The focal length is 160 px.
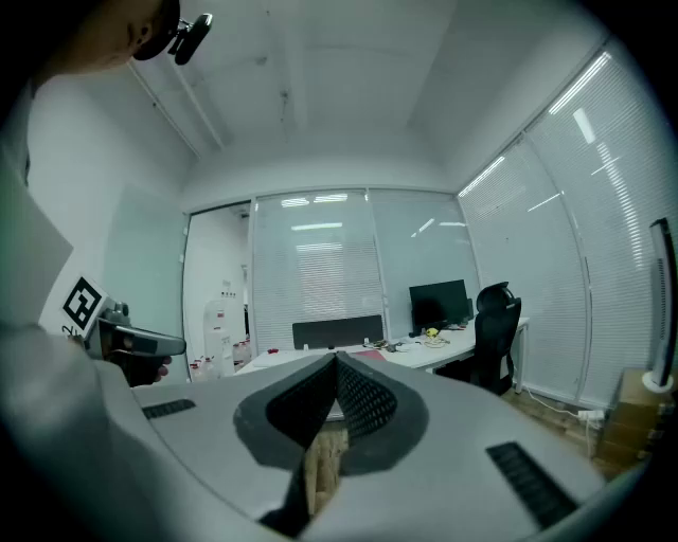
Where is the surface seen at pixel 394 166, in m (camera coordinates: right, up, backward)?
(0.701, 1.349, -1.744)

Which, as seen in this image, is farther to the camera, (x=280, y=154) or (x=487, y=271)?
(x=280, y=154)

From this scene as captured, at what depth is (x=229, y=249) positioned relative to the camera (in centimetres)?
269.1

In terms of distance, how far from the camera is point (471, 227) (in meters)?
1.57

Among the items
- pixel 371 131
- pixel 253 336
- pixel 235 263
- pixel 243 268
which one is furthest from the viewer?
pixel 243 268

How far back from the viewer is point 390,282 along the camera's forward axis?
148.2 cm

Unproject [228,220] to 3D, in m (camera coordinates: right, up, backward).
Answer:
(-2.129, 1.012, -2.638)

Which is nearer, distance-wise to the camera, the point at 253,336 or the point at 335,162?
the point at 253,336

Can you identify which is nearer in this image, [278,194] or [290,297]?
[290,297]

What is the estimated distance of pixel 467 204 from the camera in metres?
1.57

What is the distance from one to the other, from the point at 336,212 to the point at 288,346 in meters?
1.38

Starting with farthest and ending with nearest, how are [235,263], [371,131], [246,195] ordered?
[235,263], [371,131], [246,195]

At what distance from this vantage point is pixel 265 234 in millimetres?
1495

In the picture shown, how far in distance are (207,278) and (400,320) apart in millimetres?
2711

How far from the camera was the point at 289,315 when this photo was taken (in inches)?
53.98

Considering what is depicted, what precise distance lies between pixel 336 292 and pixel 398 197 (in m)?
1.29

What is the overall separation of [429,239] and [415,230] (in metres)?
0.19

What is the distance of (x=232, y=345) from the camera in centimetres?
238.4

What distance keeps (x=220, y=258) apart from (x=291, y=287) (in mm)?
1953

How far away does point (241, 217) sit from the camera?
10.158ft

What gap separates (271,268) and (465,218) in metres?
2.32

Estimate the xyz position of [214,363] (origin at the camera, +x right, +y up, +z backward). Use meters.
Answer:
(-1.692, -1.230, -1.676)

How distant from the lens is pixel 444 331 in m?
1.28
